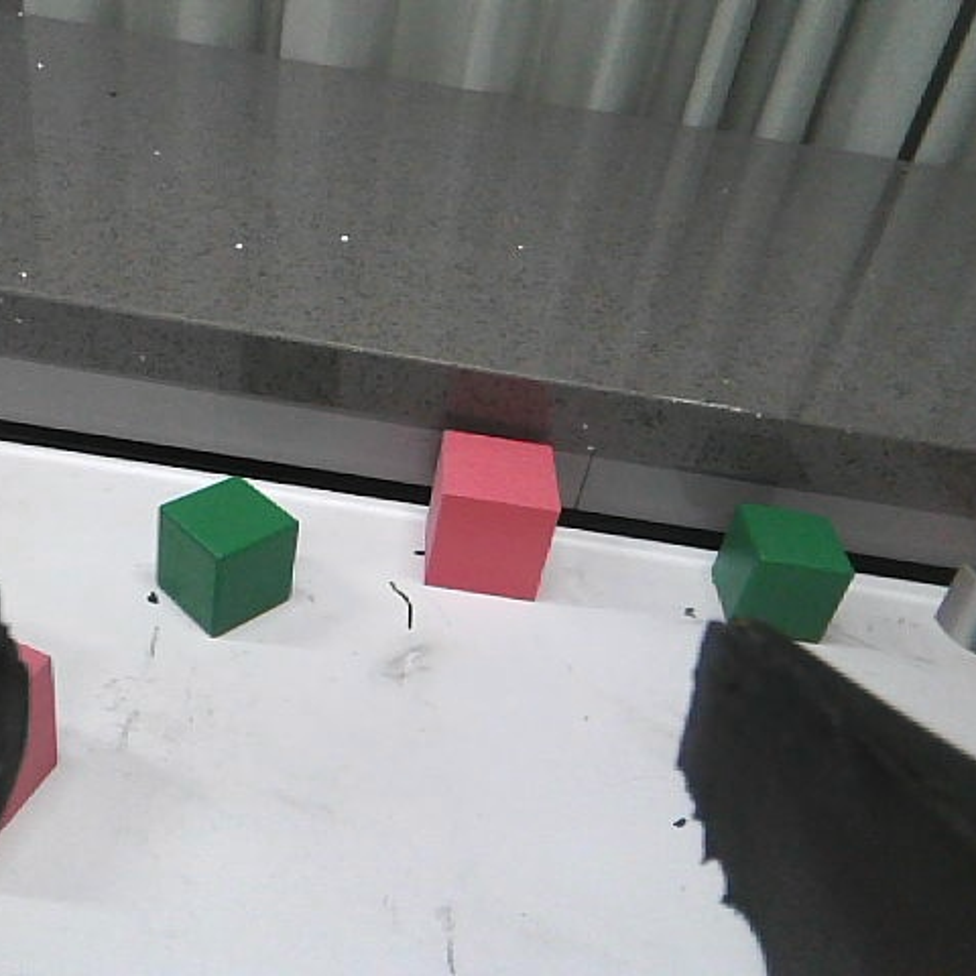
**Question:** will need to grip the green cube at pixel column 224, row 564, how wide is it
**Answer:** Approx. 7.4 centimetres

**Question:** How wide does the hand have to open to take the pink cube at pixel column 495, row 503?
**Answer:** Approx. 6.1 centimetres

